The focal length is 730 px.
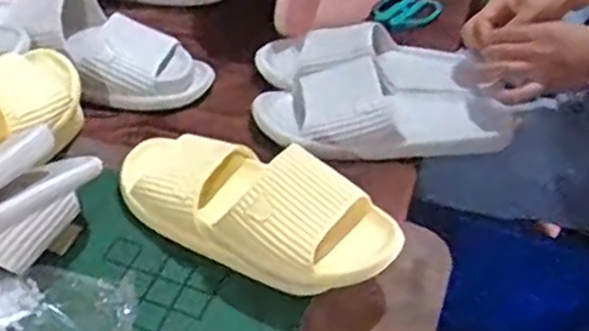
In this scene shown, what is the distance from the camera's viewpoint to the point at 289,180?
25.25 inches

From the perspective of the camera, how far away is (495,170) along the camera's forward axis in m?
0.913

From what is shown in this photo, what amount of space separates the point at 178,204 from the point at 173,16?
457 millimetres

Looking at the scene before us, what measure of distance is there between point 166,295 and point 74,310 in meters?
0.085

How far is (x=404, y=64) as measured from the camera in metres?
0.939

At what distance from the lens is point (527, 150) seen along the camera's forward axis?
885 mm

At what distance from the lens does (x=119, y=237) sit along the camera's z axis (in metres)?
0.695

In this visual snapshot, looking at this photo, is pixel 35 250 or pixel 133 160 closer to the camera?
pixel 35 250

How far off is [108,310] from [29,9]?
44.8cm

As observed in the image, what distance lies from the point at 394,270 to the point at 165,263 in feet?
0.690

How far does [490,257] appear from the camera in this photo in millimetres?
978

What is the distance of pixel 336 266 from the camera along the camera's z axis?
0.610 m

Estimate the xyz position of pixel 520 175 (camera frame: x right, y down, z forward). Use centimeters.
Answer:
(26.1, 1.5, 90.4)

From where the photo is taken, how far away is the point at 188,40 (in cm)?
98.2

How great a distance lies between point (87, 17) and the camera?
2.948ft

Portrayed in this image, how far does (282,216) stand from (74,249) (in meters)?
0.207

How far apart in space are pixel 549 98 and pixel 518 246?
0.633 ft

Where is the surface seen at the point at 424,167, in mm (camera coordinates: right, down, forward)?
(155, 6, 928)

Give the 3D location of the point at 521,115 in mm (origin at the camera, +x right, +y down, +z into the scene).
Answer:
(256, -53, 893)
